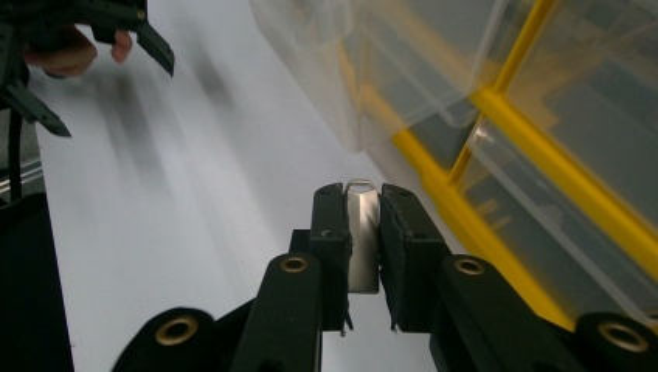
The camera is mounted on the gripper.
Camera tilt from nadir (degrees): 29
